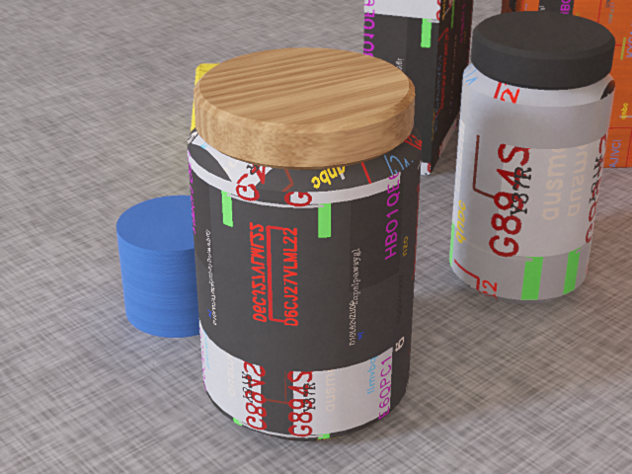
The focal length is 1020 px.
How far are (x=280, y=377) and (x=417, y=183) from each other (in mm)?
80

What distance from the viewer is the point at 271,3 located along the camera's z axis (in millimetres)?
822

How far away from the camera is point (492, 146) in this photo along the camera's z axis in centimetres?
40.6

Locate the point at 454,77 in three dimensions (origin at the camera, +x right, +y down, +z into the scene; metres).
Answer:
(0.078, -0.090, 0.573)

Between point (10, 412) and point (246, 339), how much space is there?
0.335 ft

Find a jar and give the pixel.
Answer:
(530, 154)

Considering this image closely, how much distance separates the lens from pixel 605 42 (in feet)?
1.288

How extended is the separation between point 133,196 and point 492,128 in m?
0.208

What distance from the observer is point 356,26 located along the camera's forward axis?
0.771 m

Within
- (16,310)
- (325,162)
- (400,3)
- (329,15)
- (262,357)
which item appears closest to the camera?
(325,162)

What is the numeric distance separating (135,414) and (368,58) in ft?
0.508

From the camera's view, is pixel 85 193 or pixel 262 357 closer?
pixel 262 357

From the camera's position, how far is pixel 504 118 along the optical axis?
1.304 feet

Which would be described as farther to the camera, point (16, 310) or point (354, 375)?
point (16, 310)

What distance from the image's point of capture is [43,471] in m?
0.351

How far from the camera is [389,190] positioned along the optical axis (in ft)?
1.049

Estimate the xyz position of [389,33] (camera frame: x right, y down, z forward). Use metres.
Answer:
(0.037, -0.103, 0.517)

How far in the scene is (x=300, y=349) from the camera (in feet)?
1.106
